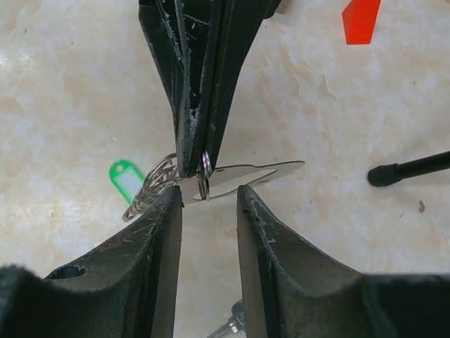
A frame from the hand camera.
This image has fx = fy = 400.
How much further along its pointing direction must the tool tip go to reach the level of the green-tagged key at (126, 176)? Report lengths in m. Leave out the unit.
0.111

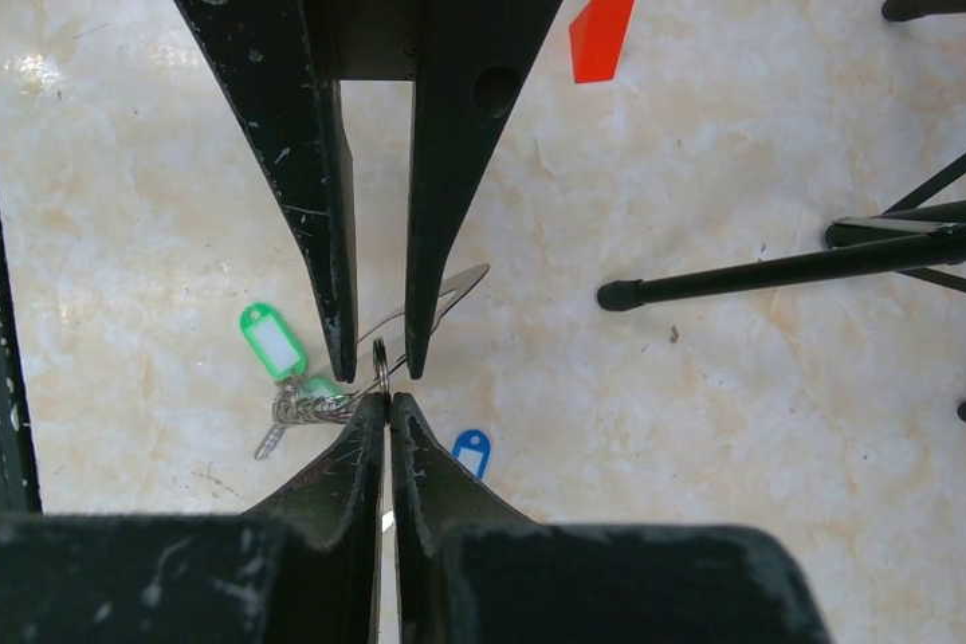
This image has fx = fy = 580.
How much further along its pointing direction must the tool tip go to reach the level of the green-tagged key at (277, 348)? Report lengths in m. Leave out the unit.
0.124

